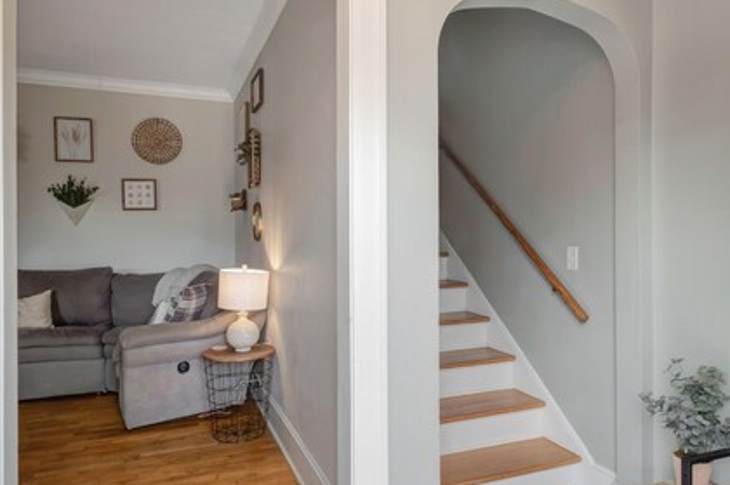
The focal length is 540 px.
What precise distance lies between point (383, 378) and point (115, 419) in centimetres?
281

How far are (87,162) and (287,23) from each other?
9.82 ft

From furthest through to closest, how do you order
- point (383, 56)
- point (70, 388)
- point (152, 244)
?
1. point (152, 244)
2. point (70, 388)
3. point (383, 56)

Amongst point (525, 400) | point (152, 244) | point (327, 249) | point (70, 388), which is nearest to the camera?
point (327, 249)

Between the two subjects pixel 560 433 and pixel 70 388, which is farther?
pixel 70 388

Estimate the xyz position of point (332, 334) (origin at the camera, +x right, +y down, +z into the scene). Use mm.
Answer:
(-129, 377, 2235)

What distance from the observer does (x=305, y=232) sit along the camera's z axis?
105 inches

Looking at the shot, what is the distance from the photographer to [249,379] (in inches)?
149

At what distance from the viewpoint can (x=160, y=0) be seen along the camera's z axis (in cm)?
325

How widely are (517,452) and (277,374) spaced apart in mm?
1547

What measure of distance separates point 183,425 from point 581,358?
2.62 m

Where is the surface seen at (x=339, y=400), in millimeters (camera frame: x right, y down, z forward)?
(-83, 540, 1864)

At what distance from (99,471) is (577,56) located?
3.27m

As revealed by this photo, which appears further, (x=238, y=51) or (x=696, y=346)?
(x=238, y=51)

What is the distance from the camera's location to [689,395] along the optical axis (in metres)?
1.90

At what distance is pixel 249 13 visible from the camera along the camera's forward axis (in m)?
3.40

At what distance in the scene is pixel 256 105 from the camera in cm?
396

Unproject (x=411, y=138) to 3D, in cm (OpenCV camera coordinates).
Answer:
(16, -35, 178)

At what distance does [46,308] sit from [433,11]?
4.19 meters

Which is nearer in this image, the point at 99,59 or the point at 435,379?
the point at 435,379

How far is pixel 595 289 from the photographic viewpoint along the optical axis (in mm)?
2414

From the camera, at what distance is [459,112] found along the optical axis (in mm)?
3567

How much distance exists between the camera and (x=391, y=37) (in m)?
1.73
